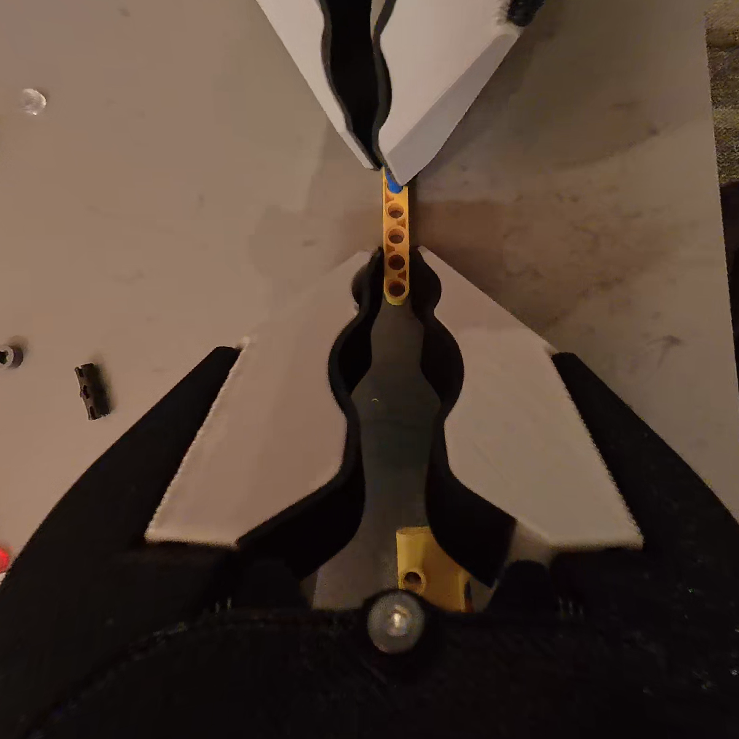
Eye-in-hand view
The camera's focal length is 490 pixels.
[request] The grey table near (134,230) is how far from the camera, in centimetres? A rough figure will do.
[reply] 16 cm
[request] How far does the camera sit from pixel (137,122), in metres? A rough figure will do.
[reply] 0.16 m
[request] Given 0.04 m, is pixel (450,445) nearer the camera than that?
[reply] no
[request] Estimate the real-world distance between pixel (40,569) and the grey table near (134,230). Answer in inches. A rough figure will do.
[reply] 5 in
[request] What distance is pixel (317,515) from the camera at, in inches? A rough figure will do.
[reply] 3 in
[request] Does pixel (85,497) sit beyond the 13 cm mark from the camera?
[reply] no
